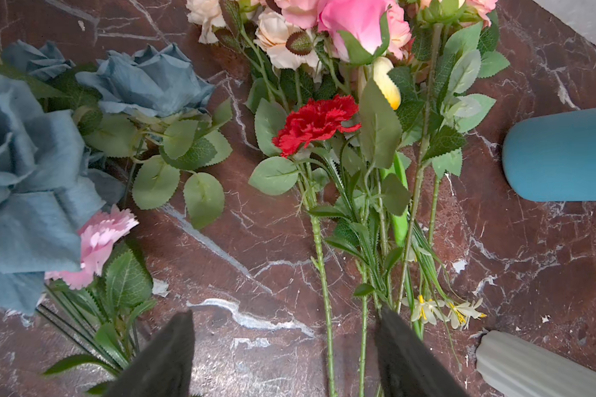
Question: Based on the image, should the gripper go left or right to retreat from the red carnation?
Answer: Left.

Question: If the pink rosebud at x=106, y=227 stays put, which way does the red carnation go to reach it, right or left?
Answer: Left.

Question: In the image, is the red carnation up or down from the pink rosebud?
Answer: Up.

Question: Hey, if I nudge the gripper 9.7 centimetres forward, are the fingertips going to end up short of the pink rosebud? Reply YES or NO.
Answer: NO.

